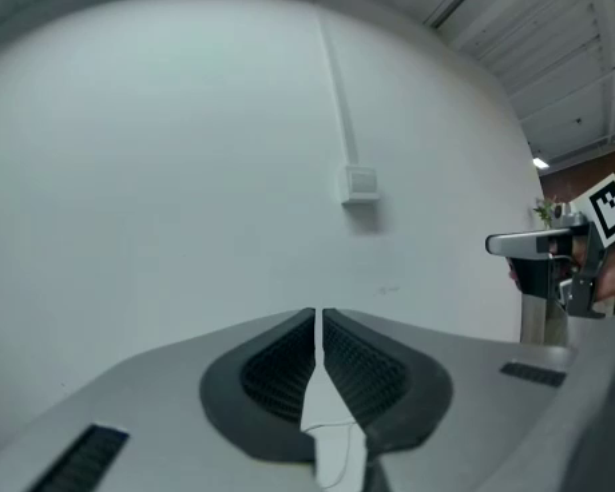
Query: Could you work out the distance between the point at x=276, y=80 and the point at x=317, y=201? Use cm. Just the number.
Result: 34.8
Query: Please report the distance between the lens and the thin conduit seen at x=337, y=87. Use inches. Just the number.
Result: 18.6
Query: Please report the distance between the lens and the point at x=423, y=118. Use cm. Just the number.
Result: 58.2
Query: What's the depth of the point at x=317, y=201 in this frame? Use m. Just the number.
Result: 0.438
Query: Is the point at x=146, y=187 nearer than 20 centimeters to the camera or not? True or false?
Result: False.
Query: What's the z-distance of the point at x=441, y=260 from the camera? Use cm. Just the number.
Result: 55.6
